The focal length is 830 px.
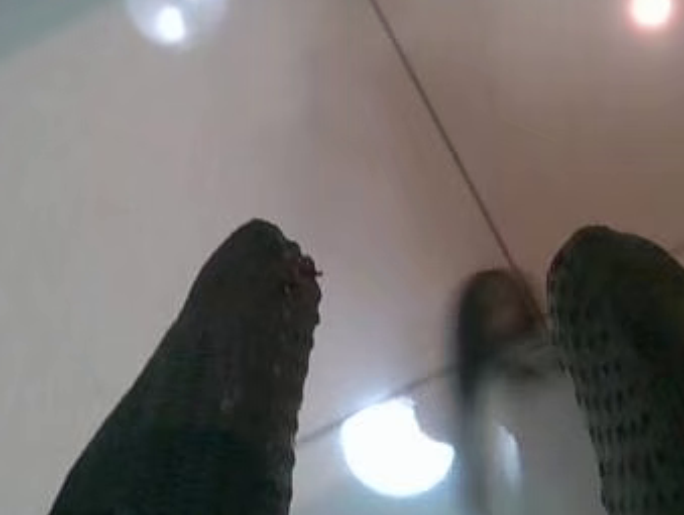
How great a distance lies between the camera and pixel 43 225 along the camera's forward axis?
62.6 cm

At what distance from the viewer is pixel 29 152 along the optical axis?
2.059ft

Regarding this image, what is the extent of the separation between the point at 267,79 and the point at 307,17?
0.058m

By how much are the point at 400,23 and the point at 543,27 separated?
0.361 feet

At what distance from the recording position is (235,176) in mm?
620

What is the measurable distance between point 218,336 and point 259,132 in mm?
557

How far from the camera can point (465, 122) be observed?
615mm

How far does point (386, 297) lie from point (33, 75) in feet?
1.054

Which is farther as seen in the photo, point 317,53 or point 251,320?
point 317,53

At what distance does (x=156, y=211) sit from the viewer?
0.621 m

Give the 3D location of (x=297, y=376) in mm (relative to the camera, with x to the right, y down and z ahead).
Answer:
(-4, 12, 84)

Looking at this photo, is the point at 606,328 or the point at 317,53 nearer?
the point at 606,328

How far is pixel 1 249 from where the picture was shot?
626mm

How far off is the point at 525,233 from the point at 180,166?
267mm

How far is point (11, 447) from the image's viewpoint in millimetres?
620

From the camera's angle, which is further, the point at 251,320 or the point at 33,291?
the point at 33,291

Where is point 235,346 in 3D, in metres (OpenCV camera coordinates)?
(-0.009, 0.008, 0.074)

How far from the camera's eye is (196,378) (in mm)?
71

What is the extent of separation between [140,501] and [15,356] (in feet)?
1.995

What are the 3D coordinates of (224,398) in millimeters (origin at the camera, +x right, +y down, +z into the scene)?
(-10, 12, 69)

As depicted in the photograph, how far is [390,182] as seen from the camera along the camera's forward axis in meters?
0.615
